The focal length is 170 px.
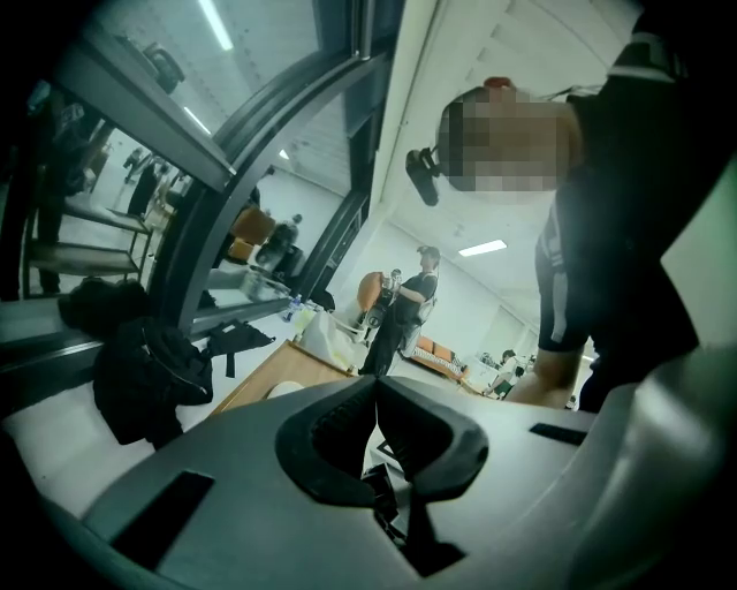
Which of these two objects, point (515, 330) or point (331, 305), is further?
point (515, 330)

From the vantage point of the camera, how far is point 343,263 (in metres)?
3.064

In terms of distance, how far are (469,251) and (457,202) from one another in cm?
99.5

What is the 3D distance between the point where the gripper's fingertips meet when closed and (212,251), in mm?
669

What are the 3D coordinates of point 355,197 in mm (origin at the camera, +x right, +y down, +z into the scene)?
(-223, -1260, 2108)

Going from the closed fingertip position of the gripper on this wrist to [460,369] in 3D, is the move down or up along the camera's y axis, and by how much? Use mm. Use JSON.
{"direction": "down", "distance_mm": 1771}

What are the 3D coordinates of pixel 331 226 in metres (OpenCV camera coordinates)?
(-0.520, -0.847, 2.083)

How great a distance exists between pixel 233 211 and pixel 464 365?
480.5cm

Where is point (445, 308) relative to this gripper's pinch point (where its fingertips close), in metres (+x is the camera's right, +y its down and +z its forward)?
(1.883, 0.335, 4.196)

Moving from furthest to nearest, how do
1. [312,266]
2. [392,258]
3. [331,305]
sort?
[392,258], [331,305], [312,266]

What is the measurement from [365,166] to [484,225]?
2.128m

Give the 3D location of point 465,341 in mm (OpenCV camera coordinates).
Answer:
(2590, 1342, 4386)

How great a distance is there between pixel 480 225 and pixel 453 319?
259.0cm

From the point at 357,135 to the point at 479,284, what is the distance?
15.012 ft

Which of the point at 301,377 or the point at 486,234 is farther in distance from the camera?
the point at 486,234

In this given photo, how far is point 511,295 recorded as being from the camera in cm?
402.8

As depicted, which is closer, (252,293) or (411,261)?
(252,293)

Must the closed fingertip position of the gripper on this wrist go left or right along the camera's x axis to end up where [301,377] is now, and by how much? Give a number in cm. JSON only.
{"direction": "left", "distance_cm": 21.2}

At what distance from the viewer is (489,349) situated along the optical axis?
440.7 cm

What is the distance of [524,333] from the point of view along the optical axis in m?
4.425

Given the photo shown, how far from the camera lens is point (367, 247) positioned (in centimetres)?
325.2

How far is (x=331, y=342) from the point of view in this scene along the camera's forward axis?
4.756ft

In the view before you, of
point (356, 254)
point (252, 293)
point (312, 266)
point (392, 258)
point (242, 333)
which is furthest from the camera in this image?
point (392, 258)

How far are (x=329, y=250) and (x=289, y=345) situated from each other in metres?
1.760

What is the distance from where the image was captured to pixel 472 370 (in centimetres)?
389.0

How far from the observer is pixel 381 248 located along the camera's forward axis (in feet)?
13.275

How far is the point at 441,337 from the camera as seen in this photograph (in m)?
4.305
